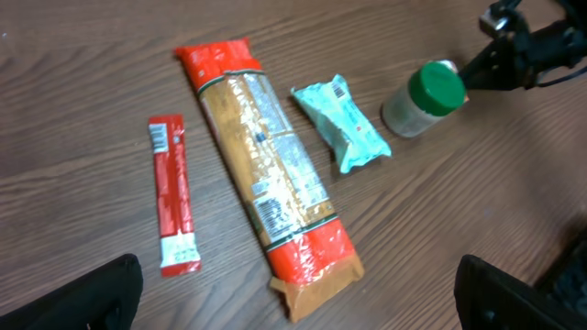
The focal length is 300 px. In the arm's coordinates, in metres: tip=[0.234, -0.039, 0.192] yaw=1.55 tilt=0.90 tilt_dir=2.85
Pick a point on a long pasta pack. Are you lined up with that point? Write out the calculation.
Long pasta pack: at (315, 261)
Spot straight below the gripper: (221, 284)
Gap right in the picture ≈ 0.081 m
Gap up in the picture ≈ 0.021 m
Picture right, in the arm's axes = (cos(yaw), sin(yaw)) = (cos(1.55), sin(1.55)) = (0.021, 1.000)
Picture up, in the arm's axes = (-sin(yaw), cos(yaw)) = (-1.000, 0.021)
Move = gap right * picture right + gap up * picture up = 0.081 * (0.021, 1.000) + 0.021 * (-1.000, 0.021) = (-0.019, 0.081) m
Goal = tip + move = (0.234, -0.039) + (-0.019, 0.081) = (0.215, 0.042) m
Distance to move = sqrt((-0.019)^2 + 0.081^2) = 0.083 m
Lined up (within 0.02 m)? 0.083 >= 0.02, so no
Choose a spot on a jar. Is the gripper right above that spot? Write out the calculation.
Jar: at (431, 96)
Spot straight below the gripper: (221, 284)
Gap right in the picture ≈ 0.209 m
Gap up in the picture ≈ 0.203 m
Picture right, in the arm's axes = (cos(yaw), sin(yaw)) = (cos(1.55), sin(1.55)) = (0.021, 1.000)
Picture up, in the arm's axes = (-sin(yaw), cos(yaw)) = (-1.000, 0.021)
Move = gap right * picture right + gap up * picture up = 0.209 * (0.021, 1.000) + 0.203 * (-1.000, 0.021) = (-0.199, 0.213) m
Goal = tip + move = (0.234, -0.039) + (-0.199, 0.213) = (0.035, 0.174) m
Distance to move = sqrt((-0.199)^2 + 0.213^2) = 0.291 m
Lined up (within 0.02 m)? 0.291 >= 0.02, so no
